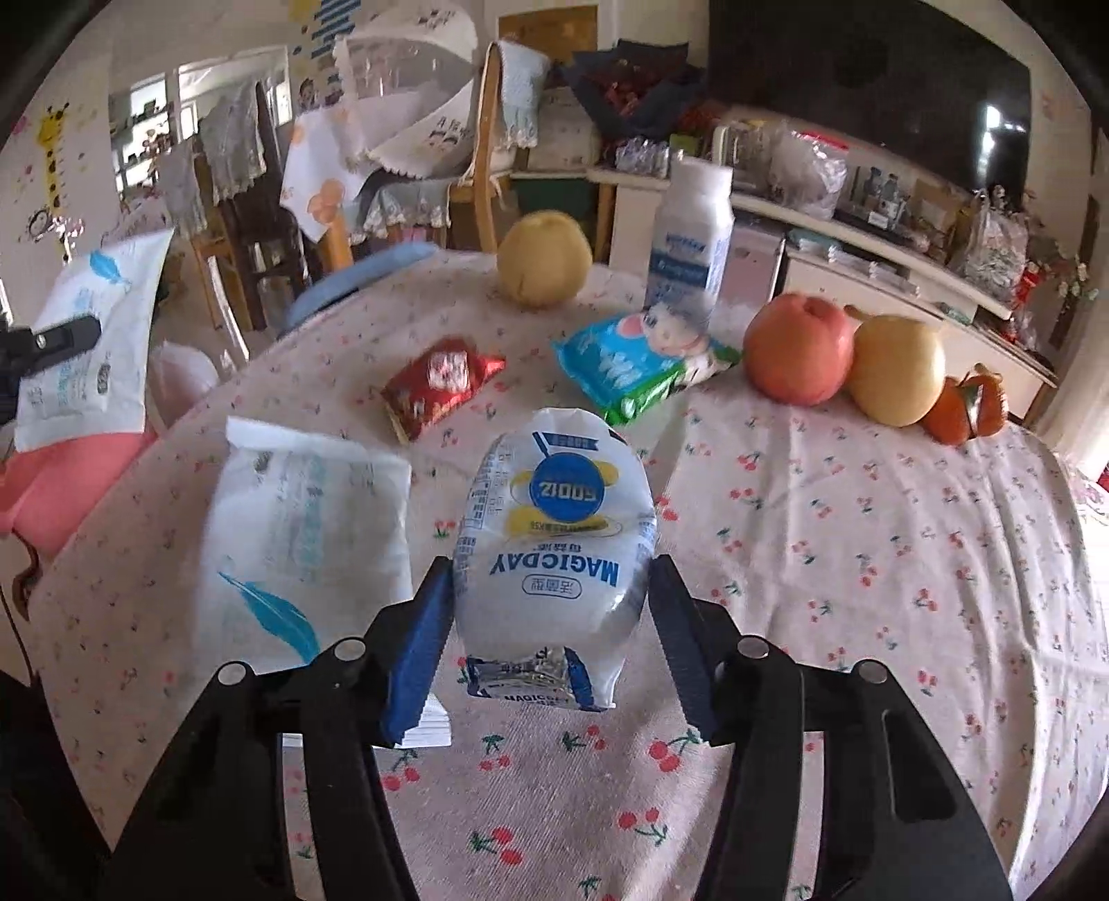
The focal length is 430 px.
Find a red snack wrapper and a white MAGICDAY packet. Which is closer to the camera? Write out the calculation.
Red snack wrapper: at (437, 389), depth ≈ 22.9 cm
White MAGICDAY packet: at (555, 548), depth ≈ 10.4 cm
Comparison: 10.4 < 22.9
Closer to the camera: white MAGICDAY packet
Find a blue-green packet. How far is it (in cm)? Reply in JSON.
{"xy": [638, 361], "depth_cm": 23.6}
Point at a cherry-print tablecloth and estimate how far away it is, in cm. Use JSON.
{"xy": [867, 555], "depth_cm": 16.8}
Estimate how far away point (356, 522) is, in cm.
15.5
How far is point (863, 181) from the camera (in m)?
0.908
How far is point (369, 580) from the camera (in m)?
0.140
